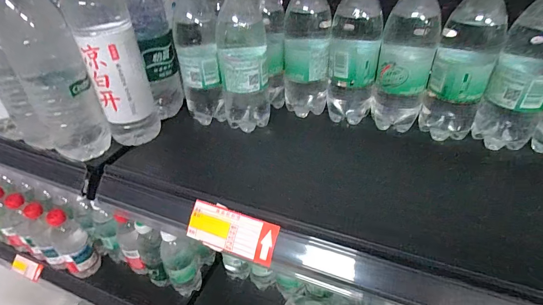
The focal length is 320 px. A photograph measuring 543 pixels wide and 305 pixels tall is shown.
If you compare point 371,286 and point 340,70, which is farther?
point 371,286

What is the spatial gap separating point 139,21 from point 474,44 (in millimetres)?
370

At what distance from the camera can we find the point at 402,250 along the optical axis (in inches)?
19.85

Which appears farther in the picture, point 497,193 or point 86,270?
point 86,270

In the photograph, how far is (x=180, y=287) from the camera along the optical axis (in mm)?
676

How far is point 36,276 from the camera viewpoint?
0.736 meters

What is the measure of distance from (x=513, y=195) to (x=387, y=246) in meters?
0.187

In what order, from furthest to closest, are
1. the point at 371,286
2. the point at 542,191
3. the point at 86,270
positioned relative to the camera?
the point at 86,270, the point at 371,286, the point at 542,191

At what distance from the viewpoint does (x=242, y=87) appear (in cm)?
39.0

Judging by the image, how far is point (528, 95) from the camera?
0.335m

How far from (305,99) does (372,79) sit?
9.7 cm

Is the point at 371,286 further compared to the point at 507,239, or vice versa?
the point at 371,286

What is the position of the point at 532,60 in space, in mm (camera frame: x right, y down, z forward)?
(257, -91, 319)

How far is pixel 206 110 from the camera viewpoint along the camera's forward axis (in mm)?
452

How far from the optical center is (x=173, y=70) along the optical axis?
17.50 inches

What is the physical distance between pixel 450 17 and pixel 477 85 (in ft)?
0.258

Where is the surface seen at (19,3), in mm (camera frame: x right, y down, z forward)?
(-239, -142, 307)

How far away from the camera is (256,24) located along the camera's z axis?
366 mm

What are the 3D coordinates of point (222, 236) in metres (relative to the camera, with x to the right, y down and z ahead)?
(-0.049, 0.082, 0.318)

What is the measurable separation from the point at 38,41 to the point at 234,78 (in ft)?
0.656

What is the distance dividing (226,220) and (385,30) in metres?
0.275

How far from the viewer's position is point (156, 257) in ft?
2.061

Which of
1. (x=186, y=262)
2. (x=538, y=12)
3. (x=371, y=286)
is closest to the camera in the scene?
(x=538, y=12)
